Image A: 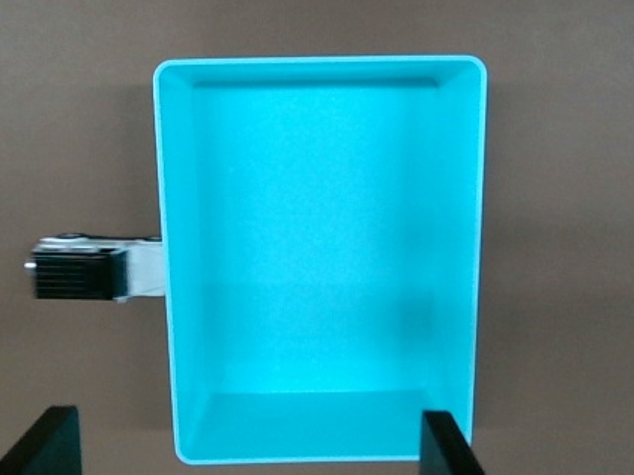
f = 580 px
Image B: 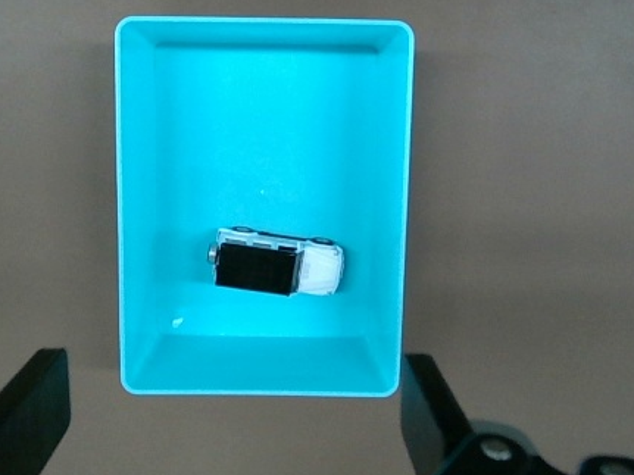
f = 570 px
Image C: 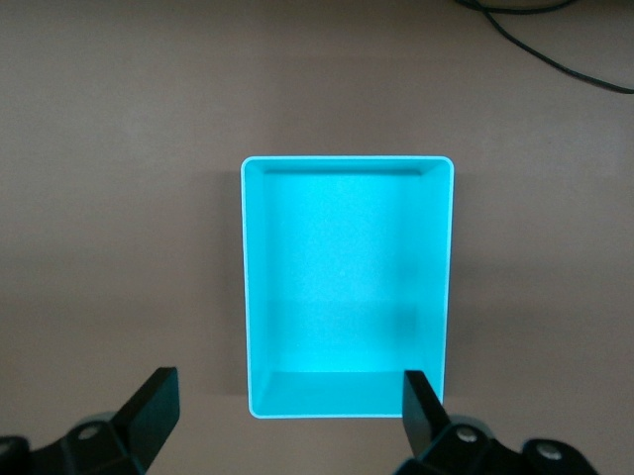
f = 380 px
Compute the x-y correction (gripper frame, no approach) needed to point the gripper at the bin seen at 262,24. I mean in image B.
right by 0.2 centimetres; up by 13.2 centimetres
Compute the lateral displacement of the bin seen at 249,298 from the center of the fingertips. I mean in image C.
left by 7.1 centimetres
